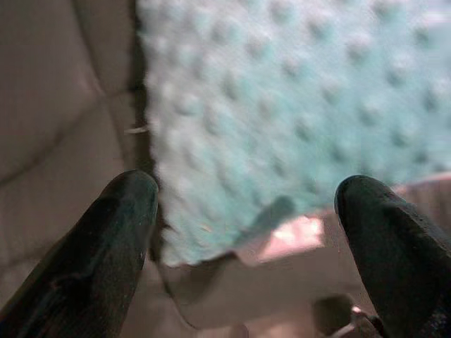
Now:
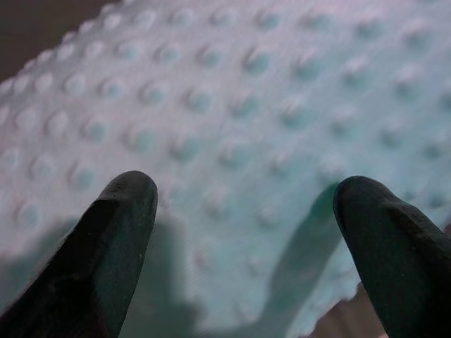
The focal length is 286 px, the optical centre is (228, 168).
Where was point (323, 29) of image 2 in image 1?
out of view
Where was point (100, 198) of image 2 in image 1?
on the gripper
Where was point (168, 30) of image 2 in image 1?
out of view
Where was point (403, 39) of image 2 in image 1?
out of view
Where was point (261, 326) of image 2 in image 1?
out of view
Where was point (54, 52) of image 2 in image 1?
out of view
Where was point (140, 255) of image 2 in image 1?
on the gripper
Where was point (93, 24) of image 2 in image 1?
out of view
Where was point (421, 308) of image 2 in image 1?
on the gripper
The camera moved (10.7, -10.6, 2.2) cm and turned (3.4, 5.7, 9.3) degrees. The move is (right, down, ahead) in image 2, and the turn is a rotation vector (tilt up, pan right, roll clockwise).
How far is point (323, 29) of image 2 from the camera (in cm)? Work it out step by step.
Same point in image 1: out of view, so can't triangulate
Depth by eye ≈ 11.4 cm
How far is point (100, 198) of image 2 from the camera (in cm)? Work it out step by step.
Same point in image 1: it moves with the camera, so can't triangulate
Depth by eye ≈ 8.1 cm
